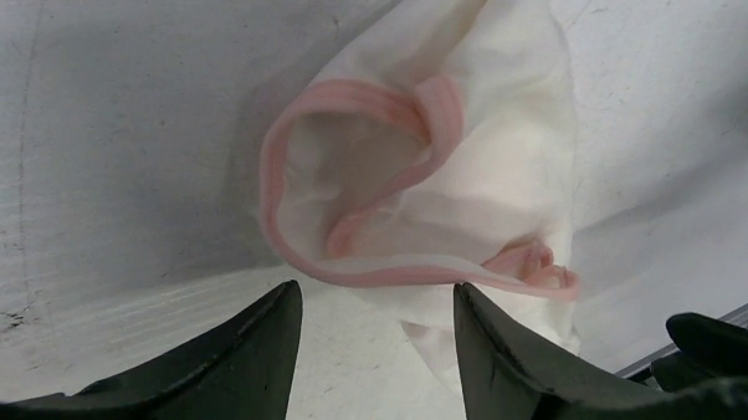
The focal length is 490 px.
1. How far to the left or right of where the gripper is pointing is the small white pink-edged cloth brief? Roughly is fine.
Right 1cm
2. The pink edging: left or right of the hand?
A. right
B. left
A.
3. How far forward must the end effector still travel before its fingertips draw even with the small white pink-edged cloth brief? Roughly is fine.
2cm
